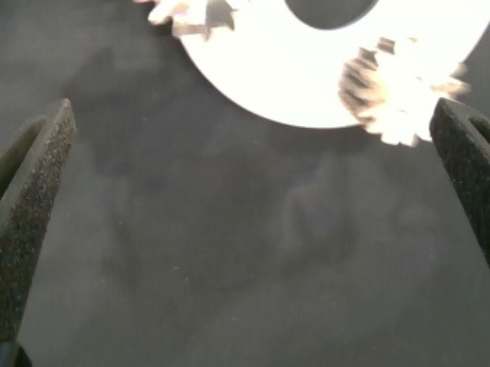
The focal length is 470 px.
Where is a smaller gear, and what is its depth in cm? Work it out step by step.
Location: (397, 79)
Endpoints: (366, 130), (429, 47)
Size in pixels = sqrt((429 - 366)^2 + (130 - 47)^2) = 104 px
True size ≈ 4.4 cm
Depth = focal length * true size / size in pixels = 470 * 4.4 / 104 = 19.9 cm
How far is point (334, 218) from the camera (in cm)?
24.2
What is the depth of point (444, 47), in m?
0.21
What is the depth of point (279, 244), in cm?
24.7
